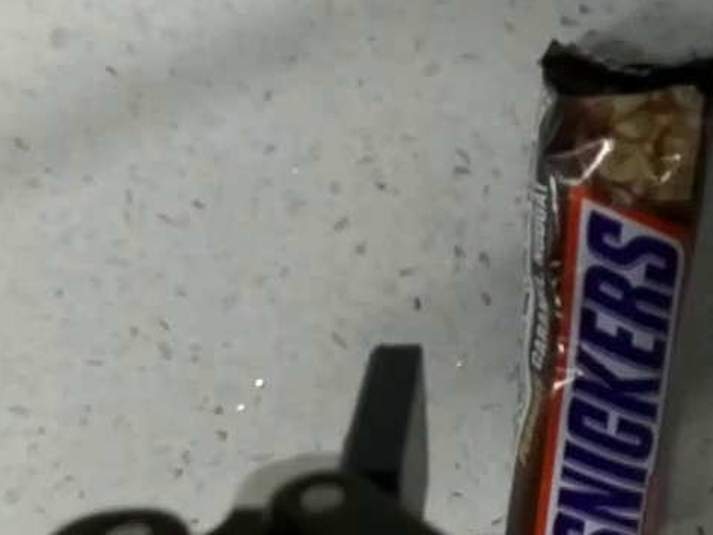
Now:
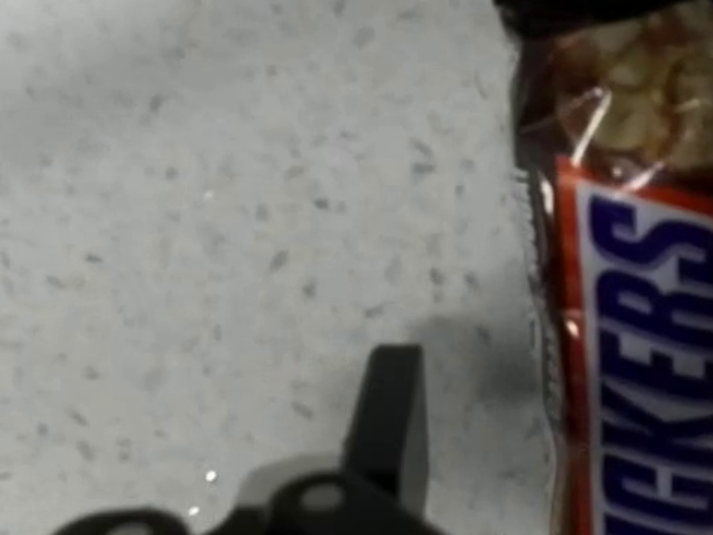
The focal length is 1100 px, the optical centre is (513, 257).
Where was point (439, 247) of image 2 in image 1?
[464, 230]
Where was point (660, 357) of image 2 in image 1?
[624, 332]
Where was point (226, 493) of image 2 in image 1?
[269, 397]
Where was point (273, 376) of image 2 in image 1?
[321, 311]
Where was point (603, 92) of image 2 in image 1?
[610, 139]
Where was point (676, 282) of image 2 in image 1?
[642, 280]
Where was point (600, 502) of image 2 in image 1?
[564, 432]
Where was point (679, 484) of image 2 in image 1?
[623, 425]
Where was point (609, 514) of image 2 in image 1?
[569, 442]
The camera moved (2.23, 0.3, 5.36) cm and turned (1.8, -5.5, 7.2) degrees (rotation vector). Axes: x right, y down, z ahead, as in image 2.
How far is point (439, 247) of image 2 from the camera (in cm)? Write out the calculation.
Same point in image 1: (464, 230)
Lens distortion: small
With the camera's turn undone = (464, 230) rotated by (-1.8, 5.5, -7.2) degrees = (569, 264)
Parallax in x = 569 − 439 = 130 px
Pixels from centre = 569 − 513 = 56 px
Depth = (focal length × move right − pixels from centre × move ahead) ÷ parallax = (1100 × 2.23 − 56 × 5.36) ÷ 130 = (2453 − 300.16) ÷ 130 = 2152.84 ÷ 130 = 16.6 cm
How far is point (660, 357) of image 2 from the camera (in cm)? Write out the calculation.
Same point in image 1: (624, 332)
Lens distortion: small
With the camera's turn undone = (624, 332) rotated by (-1.8, 5.5, -7.2) degrees = (743, 347)
Parallax in x = 743 − 660 = 83 px
Pixels from centre = 743 − 513 = 230 px
Depth = (focal length × move right − pixels from centre × move ahead) ÷ parallax = (1100 × 2.23 − 230 × 5.36) ÷ 83 = (2453 − 1232.8) ÷ 83 = 1220.2 ÷ 83 = 14.7 cm
